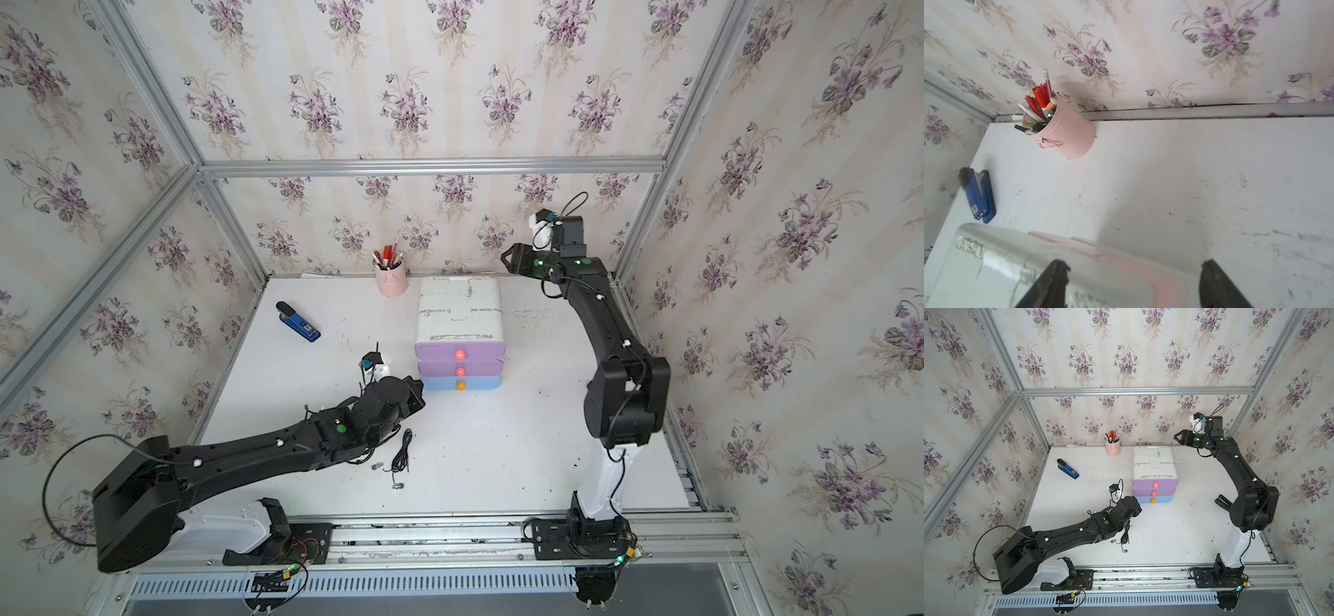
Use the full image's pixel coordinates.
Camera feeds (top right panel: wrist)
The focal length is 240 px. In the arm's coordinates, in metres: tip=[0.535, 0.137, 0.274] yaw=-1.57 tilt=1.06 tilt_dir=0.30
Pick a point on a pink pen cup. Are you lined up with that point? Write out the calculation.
Pink pen cup: at (1070, 136)
Going straight down, the gripper lands at: (1229, 282)
Offset right in the picture ≈ -0.241 m
Offset up in the picture ≈ 0.228 m
Picture right, in the arm's axes = (cos(yaw), sin(yaw)) = (cos(-1.57), sin(-1.57)) = (0.001, -1.000)
Picture up, in the arm's axes = (-sin(yaw), cos(yaw)) = (1.000, 0.001)
Move = offset right × picture right + offset up × picture up = -0.241 × (0.001, -1.000) + 0.228 × (1.000, 0.001) = (0.228, 0.241) m
Goal = tip + move = (0.535, 0.137) + (0.228, 0.241) = (0.763, 0.378) m
Distance to move = √(0.228² + 0.241²) = 0.332 m
Lined up (within 0.02 m)? 0.332 ≥ 0.02, so no
